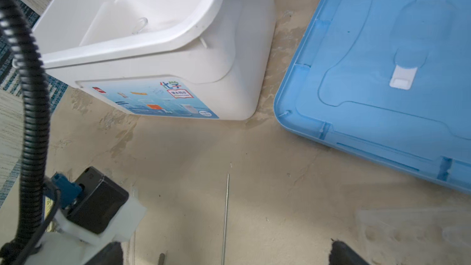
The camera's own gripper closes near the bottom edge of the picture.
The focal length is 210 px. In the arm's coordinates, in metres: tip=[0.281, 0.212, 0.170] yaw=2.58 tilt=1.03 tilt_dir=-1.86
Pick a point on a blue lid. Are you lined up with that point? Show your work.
Blue lid: pixel (407, 84)
Where the gripper would land if lowered straight down: (288, 259)
Offset right in the picture ≈ 0.151 m
Offset up in the picture ≈ 0.153 m
Picture right, in the arm's axes = (cos(yaw), sin(yaw)) = (cos(2.58), sin(2.58)) = (-0.846, 0.533)
Picture up, in the arm's axes = (-sin(yaw), cos(yaw)) = (-0.533, -0.846)
Move = offset right * picture right + offset up * picture up = 0.151 * (-0.846, 0.533) + 0.153 * (-0.533, -0.846) = (-0.209, -0.049) m
Goal = tip + move = (0.281, 0.212) + (-0.209, -0.049) = (0.072, 0.163) m
Length of the move = sqrt((-0.209)^2 + (-0.049)^2) = 0.215 m
Lined up (within 0.02 m)? 0.215 >= 0.02, so no
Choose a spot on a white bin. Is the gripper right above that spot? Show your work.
White bin: pixel (183, 65)
Where the gripper would land if lowered straight down: (288, 259)
Offset right in the picture ≈ -0.049 m
Offset up in the picture ≈ 0.145 m
Picture right, in the arm's axes = (cos(yaw), sin(yaw)) = (cos(2.58), sin(2.58)) = (-0.846, 0.533)
Picture up, in the arm's axes = (-sin(yaw), cos(yaw)) = (-0.533, -0.846)
Move = offset right * picture right + offset up * picture up = -0.049 * (-0.846, 0.533) + 0.145 * (-0.533, -0.846) = (-0.036, -0.149) m
Goal = tip + move = (0.281, 0.212) + (-0.036, -0.149) = (0.245, 0.063) m
Length of the move = sqrt((-0.036)^2 + (-0.149)^2) = 0.153 m
Lined up (within 0.02 m)? 0.153 >= 0.02, so no
